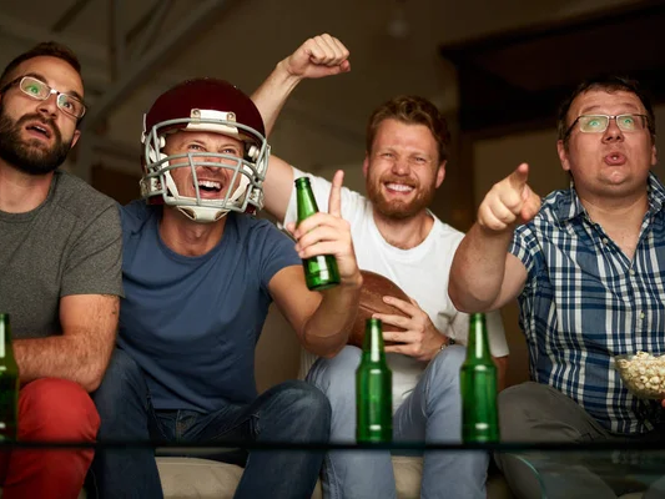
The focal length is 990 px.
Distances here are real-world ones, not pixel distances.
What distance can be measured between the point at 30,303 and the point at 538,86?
20.3 feet

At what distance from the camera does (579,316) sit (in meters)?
2.41

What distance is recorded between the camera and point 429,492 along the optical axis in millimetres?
2024

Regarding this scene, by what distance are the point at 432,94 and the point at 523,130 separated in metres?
0.77

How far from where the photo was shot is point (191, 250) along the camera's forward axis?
232cm

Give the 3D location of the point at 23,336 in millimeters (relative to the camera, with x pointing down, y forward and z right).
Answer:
(188, 2143, -670)

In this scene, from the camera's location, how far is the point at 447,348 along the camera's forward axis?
7.15 ft

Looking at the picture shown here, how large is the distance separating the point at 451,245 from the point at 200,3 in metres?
3.46

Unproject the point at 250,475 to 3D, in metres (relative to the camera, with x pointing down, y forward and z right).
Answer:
(0.45, 1.97, -0.16)

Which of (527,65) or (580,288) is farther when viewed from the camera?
(527,65)

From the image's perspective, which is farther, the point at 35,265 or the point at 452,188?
the point at 452,188

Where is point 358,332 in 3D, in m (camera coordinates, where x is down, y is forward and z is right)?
(0.21, 2.45, 0.06)

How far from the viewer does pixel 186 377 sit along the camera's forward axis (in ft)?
7.41

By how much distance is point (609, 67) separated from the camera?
7.09m

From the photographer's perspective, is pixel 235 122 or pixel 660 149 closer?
pixel 235 122

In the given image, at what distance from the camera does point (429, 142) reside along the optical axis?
290 cm

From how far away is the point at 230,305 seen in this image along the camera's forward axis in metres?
2.27

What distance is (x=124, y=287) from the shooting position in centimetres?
227

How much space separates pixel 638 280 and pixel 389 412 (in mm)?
1070

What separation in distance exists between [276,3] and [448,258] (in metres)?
3.87

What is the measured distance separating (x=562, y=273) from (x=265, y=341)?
0.86m

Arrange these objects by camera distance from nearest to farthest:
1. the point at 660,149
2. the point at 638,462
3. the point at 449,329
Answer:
the point at 638,462
the point at 449,329
the point at 660,149

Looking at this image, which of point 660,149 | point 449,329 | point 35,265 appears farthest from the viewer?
point 660,149
